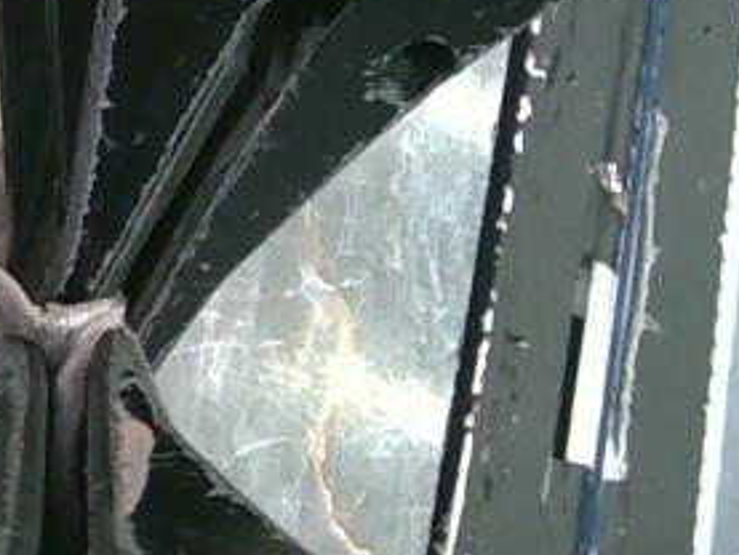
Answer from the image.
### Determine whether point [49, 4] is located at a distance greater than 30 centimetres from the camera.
no

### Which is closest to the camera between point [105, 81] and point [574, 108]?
point [105, 81]

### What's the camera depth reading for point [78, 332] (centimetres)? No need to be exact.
14 centimetres

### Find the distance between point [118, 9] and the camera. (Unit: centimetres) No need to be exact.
12 centimetres

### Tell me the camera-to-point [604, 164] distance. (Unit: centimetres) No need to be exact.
43 centimetres

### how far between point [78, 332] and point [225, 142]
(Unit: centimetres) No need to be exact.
3 centimetres

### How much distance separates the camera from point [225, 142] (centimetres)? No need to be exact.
13 centimetres

